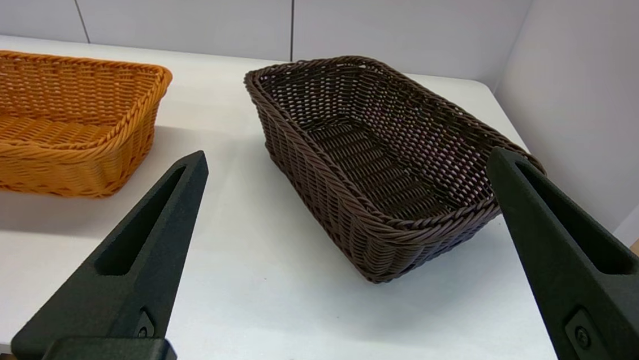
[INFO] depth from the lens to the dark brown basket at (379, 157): 45.3 cm
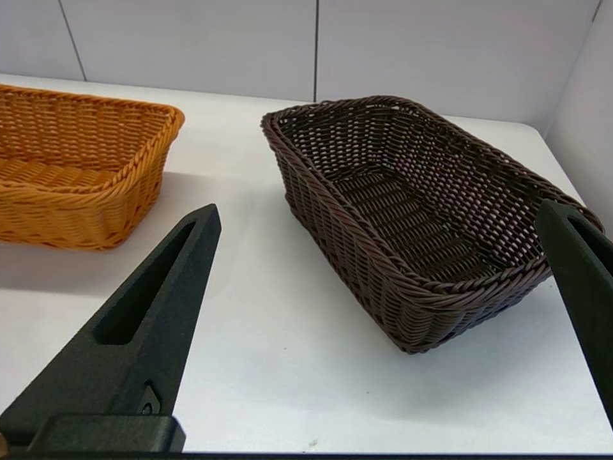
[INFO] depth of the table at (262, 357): 31.7 cm
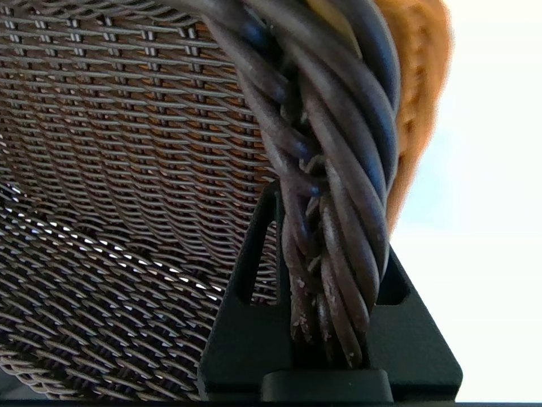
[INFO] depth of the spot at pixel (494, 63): 22.6 cm
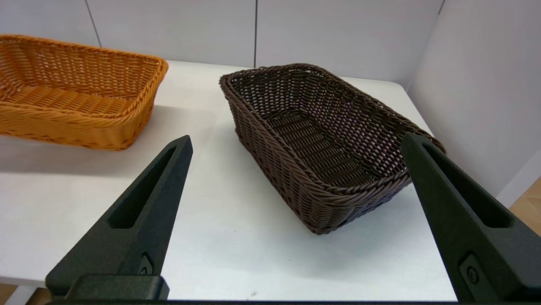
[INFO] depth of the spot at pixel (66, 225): 31.4 cm
